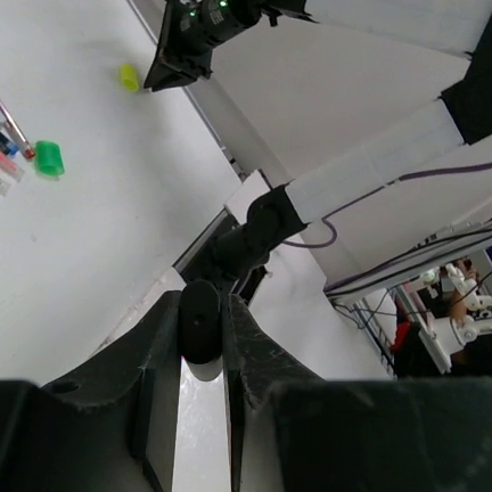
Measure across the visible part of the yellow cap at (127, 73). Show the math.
True span ≈ 4.3 cm
Edges: (125, 63), (131, 91)
Apparent span = √((131 − 125)² + (91 − 63)²) = 29 px
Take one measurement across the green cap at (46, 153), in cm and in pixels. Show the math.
True span ≈ 3.6 cm
Edges: (44, 141), (52, 175)
Apparent span = √((52 − 44)² + (175 − 141)²) = 35 px
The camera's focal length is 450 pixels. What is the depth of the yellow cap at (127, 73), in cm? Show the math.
Distance = focal length × true span ÷ apparent span = 450 × 4.3 ÷ 29 = 66.7 cm
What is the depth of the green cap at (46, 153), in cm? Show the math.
Distance = focal length × true span ÷ apparent span = 450 × 3.6 ÷ 35 = 46.3 cm
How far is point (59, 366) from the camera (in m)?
0.38
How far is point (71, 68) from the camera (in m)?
0.55
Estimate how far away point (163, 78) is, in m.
0.62
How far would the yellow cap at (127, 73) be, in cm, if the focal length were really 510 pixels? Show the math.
Distance = focal length × true span ÷ apparent span = 510 × 4.3 ÷ 29 = 75.6 cm
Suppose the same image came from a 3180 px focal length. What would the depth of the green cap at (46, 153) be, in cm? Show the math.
Distance = focal length × true span ÷ apparent span = 3180 × 3.6 ÷ 35 = 327.1 cm
